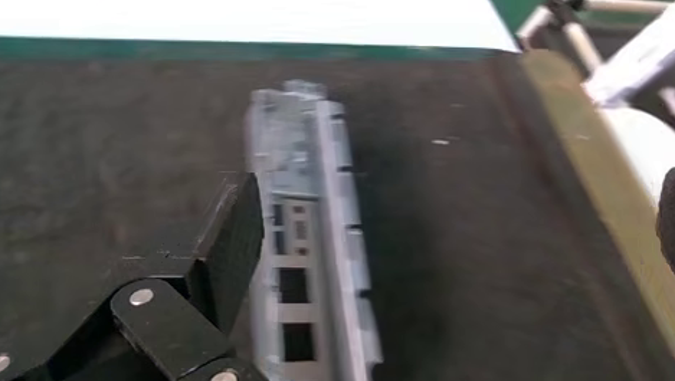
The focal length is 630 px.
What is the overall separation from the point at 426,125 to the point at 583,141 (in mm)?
96

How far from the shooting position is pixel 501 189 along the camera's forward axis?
309 millimetres

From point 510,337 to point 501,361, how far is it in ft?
0.041

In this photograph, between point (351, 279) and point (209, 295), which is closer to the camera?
point (209, 295)

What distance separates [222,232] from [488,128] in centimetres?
22.6

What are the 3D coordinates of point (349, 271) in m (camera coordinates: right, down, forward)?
(0.005, 0.027, 0.218)

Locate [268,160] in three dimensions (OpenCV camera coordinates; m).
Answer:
(-0.026, -0.012, 0.244)

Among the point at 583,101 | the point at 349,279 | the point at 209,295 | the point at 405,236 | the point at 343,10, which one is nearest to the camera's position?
the point at 209,295

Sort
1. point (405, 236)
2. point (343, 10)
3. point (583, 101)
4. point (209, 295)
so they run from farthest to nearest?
point (343, 10), point (583, 101), point (405, 236), point (209, 295)

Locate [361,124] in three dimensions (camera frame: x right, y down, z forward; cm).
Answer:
(1.2, -3.2, 29.8)

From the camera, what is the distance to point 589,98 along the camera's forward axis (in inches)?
14.22

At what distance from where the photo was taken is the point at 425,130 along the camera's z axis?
312mm

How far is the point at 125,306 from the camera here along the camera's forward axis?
4.25 inches

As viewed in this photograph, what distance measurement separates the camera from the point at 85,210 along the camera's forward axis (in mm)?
229

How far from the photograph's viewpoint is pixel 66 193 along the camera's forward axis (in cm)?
23.0

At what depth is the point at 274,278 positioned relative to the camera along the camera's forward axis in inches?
8.66

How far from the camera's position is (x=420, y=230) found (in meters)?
0.277

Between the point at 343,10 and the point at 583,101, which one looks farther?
the point at 343,10

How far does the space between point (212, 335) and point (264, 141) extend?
6.12 inches

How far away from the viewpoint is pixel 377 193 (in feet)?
0.920

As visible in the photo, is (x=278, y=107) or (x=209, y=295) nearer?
(x=209, y=295)

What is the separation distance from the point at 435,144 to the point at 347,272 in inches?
4.50

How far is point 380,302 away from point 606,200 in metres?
0.148
